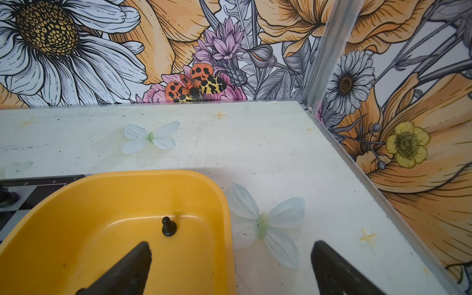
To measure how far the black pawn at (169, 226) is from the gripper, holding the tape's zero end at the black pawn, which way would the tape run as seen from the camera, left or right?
Right
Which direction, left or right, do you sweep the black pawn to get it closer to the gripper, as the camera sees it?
Right
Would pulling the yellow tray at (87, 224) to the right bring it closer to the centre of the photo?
Yes
